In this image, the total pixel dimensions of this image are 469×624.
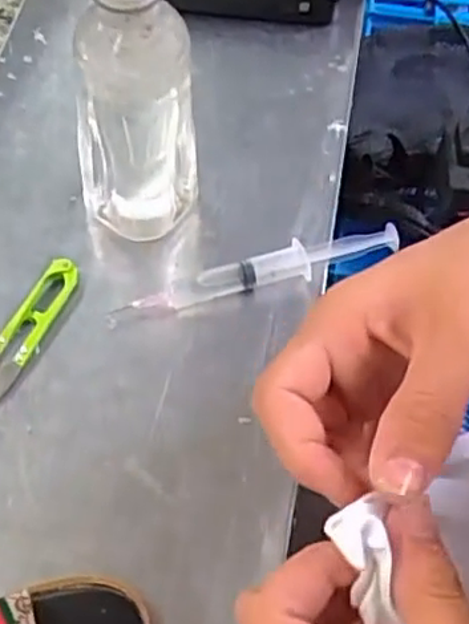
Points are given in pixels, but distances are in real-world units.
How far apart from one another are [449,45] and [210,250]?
35.9 centimetres

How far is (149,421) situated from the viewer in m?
0.41

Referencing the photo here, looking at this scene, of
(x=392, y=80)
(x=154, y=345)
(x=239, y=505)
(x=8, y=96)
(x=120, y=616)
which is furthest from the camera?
(x=392, y=80)

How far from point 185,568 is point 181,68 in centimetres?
23.9

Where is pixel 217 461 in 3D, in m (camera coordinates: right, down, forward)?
(-0.009, 0.078, 0.404)

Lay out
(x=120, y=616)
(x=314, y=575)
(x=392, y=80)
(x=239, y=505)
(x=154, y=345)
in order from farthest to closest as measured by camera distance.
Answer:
(x=392, y=80)
(x=154, y=345)
(x=239, y=505)
(x=120, y=616)
(x=314, y=575)

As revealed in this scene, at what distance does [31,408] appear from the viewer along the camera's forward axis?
410 mm

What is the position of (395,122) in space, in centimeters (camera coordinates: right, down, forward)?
(13.0, -15.4, 65.2)

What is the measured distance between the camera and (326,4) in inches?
21.71

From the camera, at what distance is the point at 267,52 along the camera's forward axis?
1.823ft

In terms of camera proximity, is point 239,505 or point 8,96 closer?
point 239,505

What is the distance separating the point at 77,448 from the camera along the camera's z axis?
0.40 metres

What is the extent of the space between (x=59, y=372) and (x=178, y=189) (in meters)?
0.13

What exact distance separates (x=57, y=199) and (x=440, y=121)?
325 millimetres

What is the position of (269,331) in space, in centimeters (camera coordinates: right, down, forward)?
(1.9, 1.1, 44.4)

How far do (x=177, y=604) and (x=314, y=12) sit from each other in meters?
0.41

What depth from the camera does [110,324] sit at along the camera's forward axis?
0.44 m

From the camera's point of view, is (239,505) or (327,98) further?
(327,98)

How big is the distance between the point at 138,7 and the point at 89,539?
0.25 m

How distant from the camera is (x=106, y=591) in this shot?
0.36 meters

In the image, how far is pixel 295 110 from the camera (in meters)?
0.52

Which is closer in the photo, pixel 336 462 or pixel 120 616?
pixel 336 462

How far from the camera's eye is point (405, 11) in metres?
0.72
